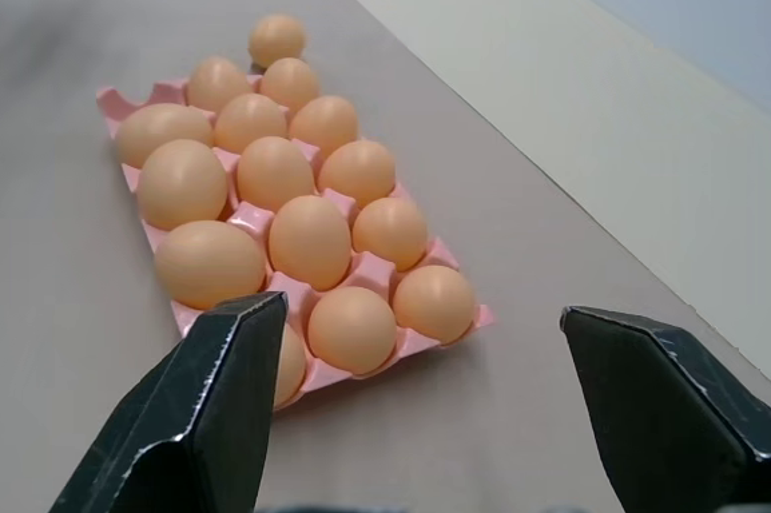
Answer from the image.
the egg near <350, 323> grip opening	0.039 m
